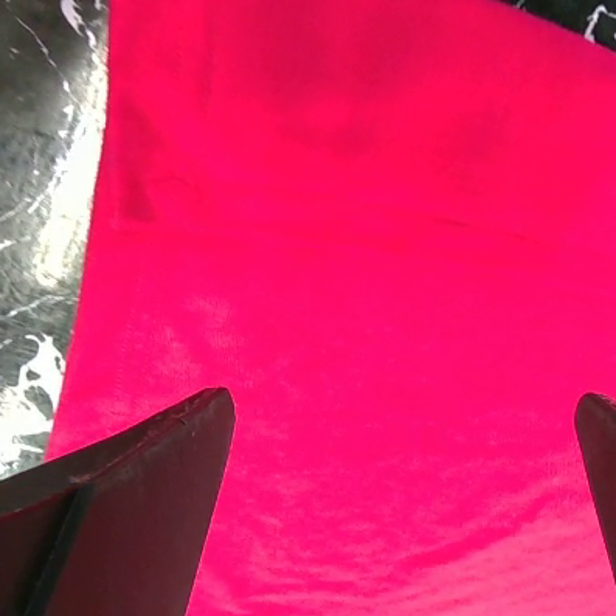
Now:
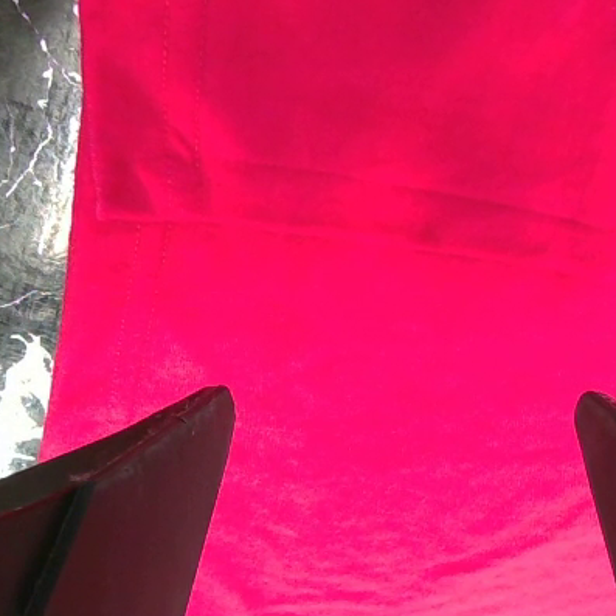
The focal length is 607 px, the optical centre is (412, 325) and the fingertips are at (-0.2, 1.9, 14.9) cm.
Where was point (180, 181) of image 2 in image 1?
[184, 198]
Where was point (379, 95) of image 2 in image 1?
[352, 128]
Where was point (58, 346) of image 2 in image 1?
[70, 344]
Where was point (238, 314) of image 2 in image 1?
[232, 315]
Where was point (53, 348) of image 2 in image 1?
[64, 347]
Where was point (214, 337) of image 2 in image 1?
[210, 336]
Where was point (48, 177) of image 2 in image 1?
[65, 196]
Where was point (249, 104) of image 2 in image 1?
[244, 134]
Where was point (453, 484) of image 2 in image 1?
[425, 477]
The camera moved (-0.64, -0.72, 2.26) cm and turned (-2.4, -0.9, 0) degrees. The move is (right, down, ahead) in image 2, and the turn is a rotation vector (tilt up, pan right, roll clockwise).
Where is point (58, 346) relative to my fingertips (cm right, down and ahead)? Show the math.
Match in image 1: (70, 344)
Lens distortion: small
Corrected for the turn = (70, 344) rotated by (2.4, 0.9, 0) degrees = (83, 319)
Disparity in y = 319 - 346 = -27 px
Pixels from centre = 319 - 325 = -6 px
Depth = (focal length * move down - pixels from centre * move ahead) / disparity = (607 * (-0.72) - (-6) * 2.26) / (-27) = (-437.04 - (-13.56)) / (-27) = -423.48 / (-27) = 15.7 cm
Right of the camera ~ -9.3 cm
Down from the camera ~ 0.6 cm
From the fingertips = (right, down, depth) - fingertips = (-9.3, 0.6, 15.7) - (-0.2, 1.9, 14.9) = (-9.1, -1.3, 0.8) cm
Between the fingers? no
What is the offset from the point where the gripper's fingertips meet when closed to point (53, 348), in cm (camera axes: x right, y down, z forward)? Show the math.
Match in image 1: (64, 347)
Lens distortion: small
Corrected for the turn = (64, 347) rotated by (2.4, 0.9, 0) degrees = (77, 321)
Disparity in y = 321 - 348 = -27 px
Pixels from centre = 321 - 325 = -4 px
Depth = (focal length * move down - pixels from centre * move ahead) / disparity = (607 * (-0.72) - (-4) * 2.26) / (-27) = (-437.04 - (-9.04)) / (-27) = -428 / (-27) = 15.9 cm
Right of the camera = (x - centre x) * depth / focal length = (53 - 412) * 15.9 / 607 = -9.4 cm
Down from the camera = (y - centre y) * depth / focal length = (348 - 325) * 15.9 / 607 = 0.6 cm
From the fingertips = (right, down, depth) - fingertips = (-9.4, 0.6, 15.9) - (-0.2, 1.9, 14.9) = (-9.2, -1.3, 1.0) cm
Between the fingers? no
